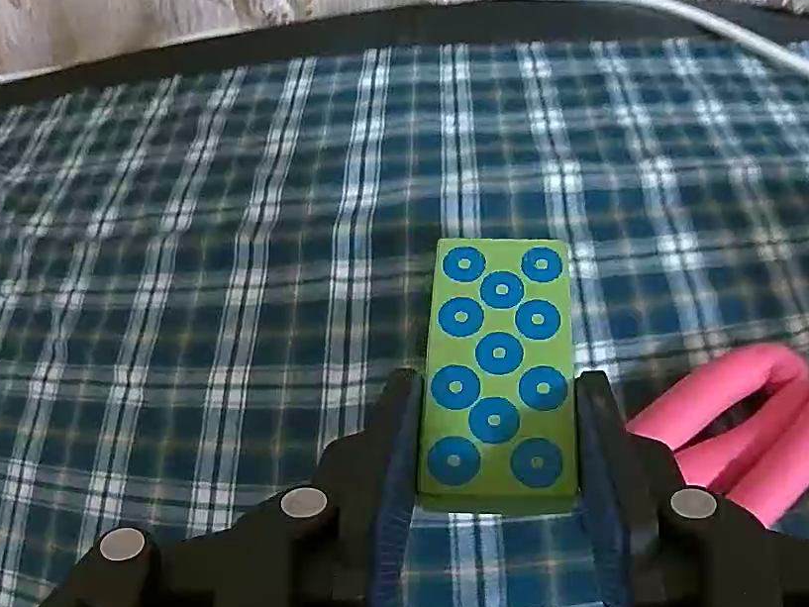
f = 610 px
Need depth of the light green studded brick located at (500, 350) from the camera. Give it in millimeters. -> 120 millimeters
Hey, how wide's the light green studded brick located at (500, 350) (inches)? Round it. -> 1 inch
